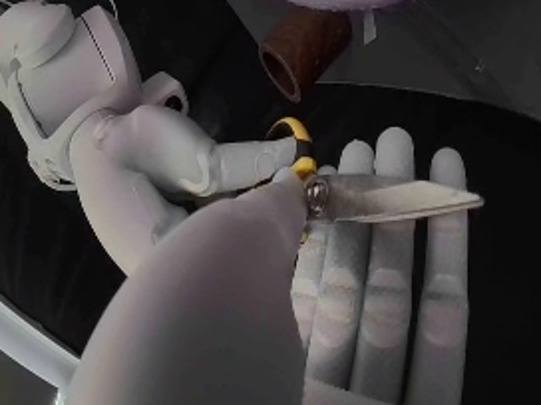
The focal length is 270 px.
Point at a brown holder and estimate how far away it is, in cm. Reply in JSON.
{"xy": [295, 54], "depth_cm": 29.3}
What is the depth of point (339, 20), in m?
0.296
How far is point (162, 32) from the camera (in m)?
0.950
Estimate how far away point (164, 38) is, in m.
0.964
